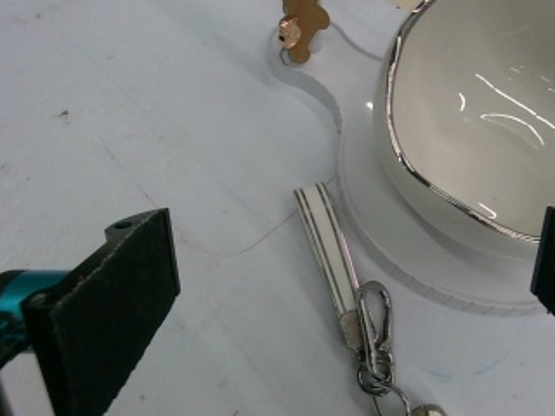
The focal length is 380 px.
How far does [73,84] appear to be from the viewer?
0.928ft

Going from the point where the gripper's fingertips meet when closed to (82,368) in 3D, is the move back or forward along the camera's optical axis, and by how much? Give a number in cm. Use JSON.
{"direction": "back", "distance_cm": 4.7}

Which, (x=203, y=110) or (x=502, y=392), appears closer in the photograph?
(x=502, y=392)

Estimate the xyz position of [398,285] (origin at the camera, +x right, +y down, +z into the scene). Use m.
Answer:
(0.064, 0.041, 0.194)

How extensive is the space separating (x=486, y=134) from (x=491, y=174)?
0.03 meters

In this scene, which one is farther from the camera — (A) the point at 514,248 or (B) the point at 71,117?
(B) the point at 71,117

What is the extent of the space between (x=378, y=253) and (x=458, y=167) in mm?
69

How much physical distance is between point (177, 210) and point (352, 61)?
0.496 ft

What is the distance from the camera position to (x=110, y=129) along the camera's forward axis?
0.853 ft

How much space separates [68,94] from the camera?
279 millimetres

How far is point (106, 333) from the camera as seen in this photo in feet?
0.23

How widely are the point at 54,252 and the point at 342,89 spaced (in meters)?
0.20

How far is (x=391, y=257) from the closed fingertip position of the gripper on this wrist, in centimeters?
8.8

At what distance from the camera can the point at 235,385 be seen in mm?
180

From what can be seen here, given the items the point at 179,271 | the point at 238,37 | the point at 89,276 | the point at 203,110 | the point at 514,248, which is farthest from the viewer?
the point at 238,37

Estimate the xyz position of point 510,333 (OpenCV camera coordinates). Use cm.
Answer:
(11.6, 6.3, 17.6)

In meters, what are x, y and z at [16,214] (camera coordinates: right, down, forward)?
(-0.152, 0.004, 0.236)

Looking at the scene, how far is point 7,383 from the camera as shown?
192mm

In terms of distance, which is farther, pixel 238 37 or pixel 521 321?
pixel 238 37

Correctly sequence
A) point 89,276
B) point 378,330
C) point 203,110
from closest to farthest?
point 89,276, point 378,330, point 203,110

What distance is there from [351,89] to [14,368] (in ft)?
0.78

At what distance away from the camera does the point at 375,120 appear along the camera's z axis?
0.567 feet

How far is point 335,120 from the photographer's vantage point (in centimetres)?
24.6

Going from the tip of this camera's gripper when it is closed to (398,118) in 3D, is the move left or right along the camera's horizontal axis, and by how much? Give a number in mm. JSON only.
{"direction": "right", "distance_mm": 31}

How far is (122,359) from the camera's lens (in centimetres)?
7.3

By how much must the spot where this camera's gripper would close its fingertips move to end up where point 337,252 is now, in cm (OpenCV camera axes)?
(1.1, 1.6, 8.0)

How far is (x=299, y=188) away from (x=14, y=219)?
0.17 metres
